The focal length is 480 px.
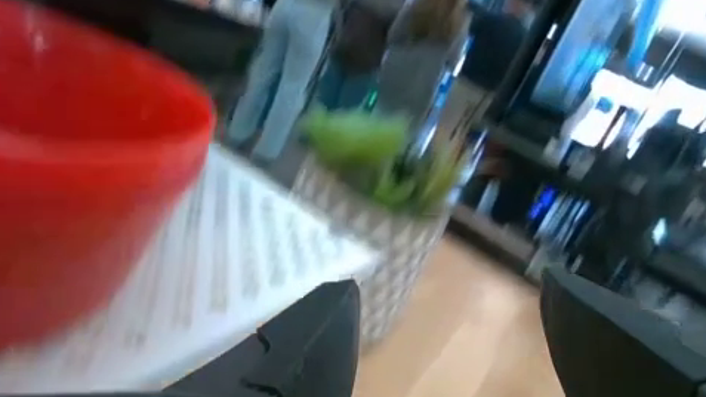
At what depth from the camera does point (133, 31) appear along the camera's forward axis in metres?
0.181

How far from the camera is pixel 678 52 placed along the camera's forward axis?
125.26 inches

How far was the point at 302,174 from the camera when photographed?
14.79 inches

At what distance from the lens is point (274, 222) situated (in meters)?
0.236

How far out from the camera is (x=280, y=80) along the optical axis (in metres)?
3.032

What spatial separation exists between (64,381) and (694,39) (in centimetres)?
407.6

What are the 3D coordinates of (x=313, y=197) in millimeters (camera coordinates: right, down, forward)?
(-29, 0, 361)

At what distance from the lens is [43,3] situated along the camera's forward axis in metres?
0.172

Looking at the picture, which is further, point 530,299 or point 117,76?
point 530,299

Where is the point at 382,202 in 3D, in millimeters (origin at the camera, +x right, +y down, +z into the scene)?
(23, 3, 357)

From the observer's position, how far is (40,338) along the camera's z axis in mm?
123

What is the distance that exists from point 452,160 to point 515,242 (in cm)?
44.4

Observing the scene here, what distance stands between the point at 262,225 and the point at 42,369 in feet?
0.393

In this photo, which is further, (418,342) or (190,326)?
(418,342)

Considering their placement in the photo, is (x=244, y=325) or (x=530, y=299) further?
(x=530, y=299)

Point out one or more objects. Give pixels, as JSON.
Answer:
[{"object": "red bowl", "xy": [45, 182]}]

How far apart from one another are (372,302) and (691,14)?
12.558 ft

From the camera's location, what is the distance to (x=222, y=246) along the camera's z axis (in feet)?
0.650
